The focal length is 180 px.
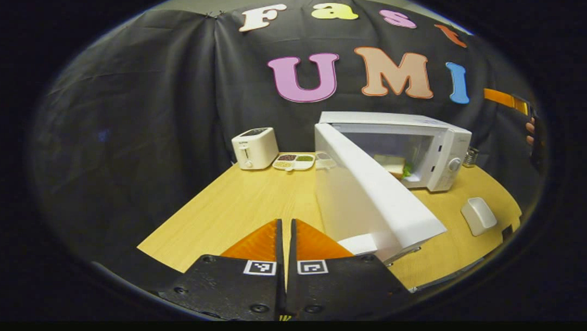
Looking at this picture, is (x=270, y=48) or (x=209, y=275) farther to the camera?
(x=270, y=48)

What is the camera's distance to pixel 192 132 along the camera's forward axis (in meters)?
0.68

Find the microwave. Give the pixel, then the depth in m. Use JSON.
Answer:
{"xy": [431, 139], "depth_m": 0.355}

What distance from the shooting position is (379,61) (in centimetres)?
52.2

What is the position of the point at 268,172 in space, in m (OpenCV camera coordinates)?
(-0.093, 0.028, 0.648)

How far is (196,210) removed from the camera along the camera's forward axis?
43.2cm

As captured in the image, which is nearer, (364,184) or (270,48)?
(364,184)

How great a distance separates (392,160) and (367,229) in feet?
1.30

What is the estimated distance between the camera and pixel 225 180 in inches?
23.76

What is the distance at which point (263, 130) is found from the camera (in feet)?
2.40

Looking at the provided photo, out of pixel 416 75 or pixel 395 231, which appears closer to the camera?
pixel 395 231

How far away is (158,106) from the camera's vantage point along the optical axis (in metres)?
0.50

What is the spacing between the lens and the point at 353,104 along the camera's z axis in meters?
0.66

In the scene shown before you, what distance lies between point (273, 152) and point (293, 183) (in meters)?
0.23

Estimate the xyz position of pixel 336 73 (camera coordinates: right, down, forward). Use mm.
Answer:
(181, -427, 602)

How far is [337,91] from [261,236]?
704mm

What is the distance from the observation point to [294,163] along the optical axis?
26.52 inches

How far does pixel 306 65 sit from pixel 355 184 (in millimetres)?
663
